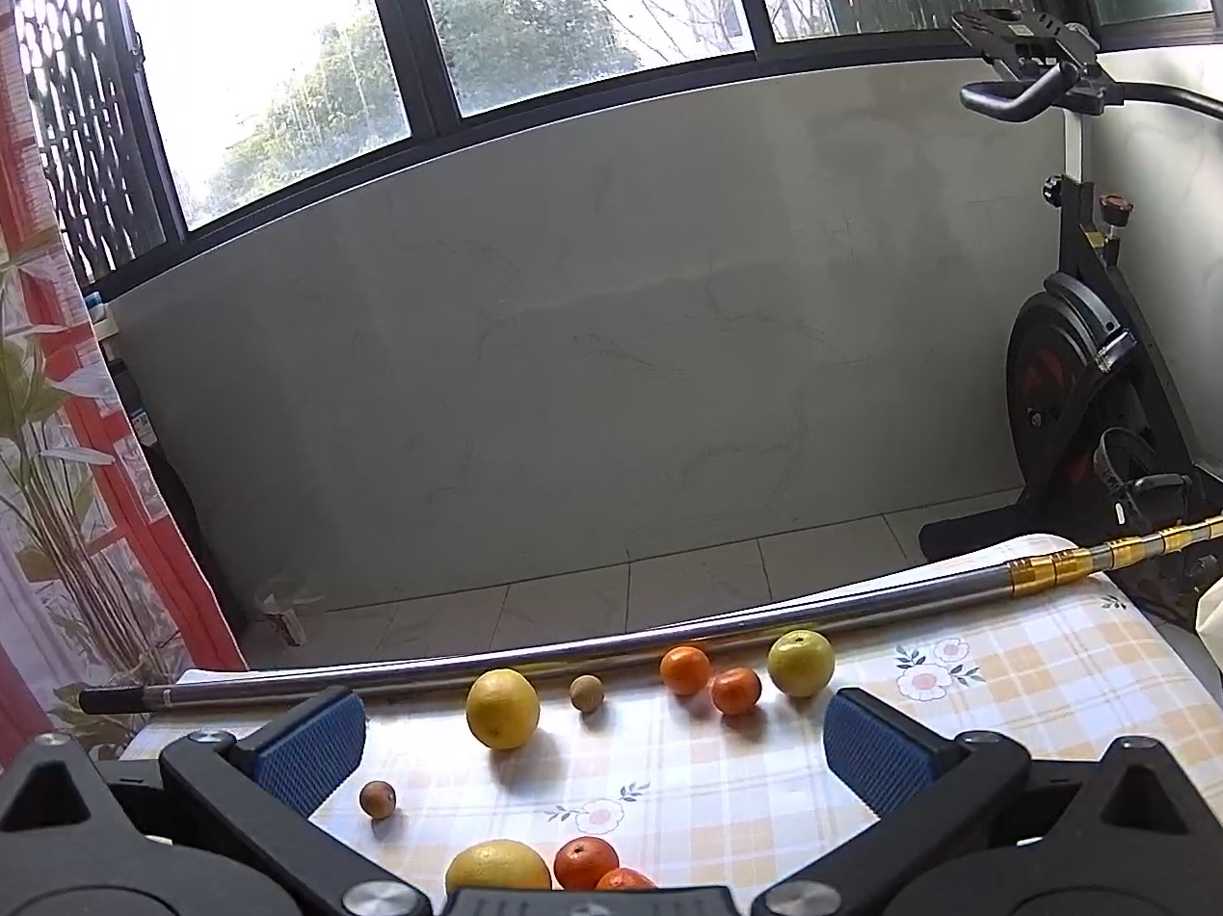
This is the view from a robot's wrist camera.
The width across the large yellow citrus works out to 53 mm.
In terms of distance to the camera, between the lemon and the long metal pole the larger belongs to the long metal pole.
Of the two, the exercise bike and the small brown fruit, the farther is the exercise bike.
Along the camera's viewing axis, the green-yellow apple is 467 mm out.
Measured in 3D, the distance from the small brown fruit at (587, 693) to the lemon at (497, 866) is 186 mm.
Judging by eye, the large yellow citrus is 497 mm from the camera.
